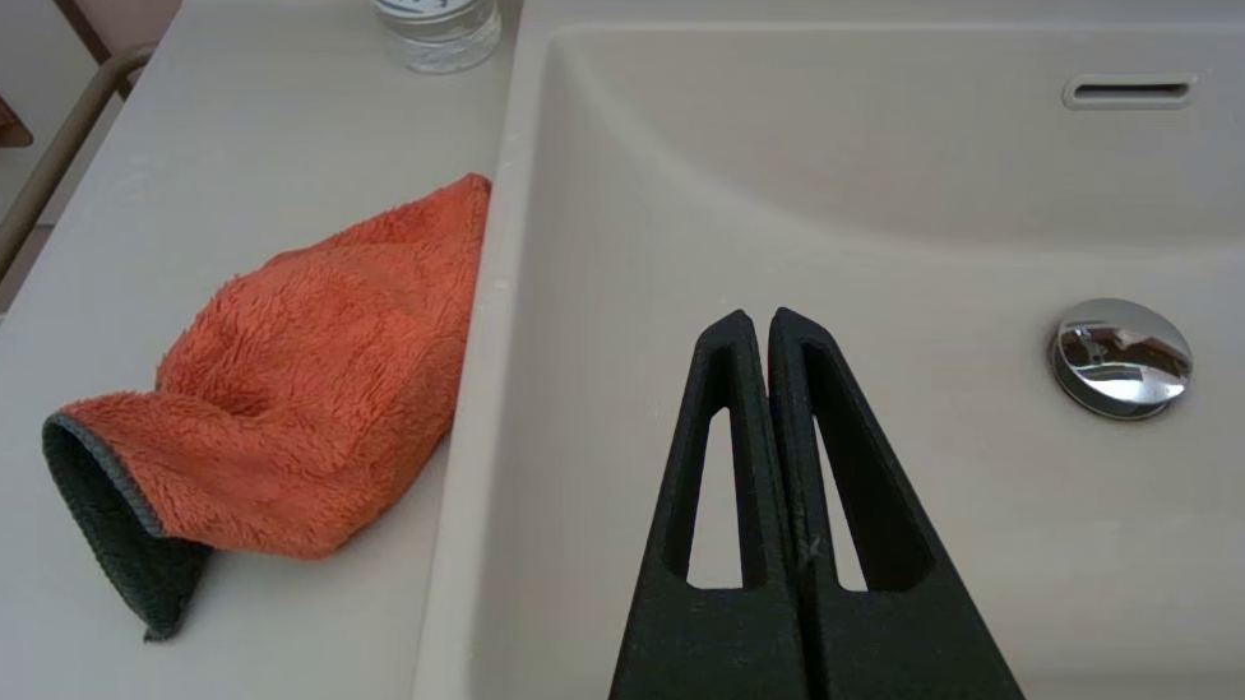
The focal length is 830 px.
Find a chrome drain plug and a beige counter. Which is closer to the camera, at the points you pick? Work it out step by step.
Chrome drain plug: at (1120, 357), depth ≈ 41.1 cm
Beige counter: at (228, 135), depth ≈ 49.9 cm
Depths: 41.1 < 49.9
Closer: chrome drain plug
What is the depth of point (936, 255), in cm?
46.7
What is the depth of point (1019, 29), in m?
0.43
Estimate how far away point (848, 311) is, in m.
0.44
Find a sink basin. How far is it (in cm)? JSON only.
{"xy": [891, 199], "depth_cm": 48.3}
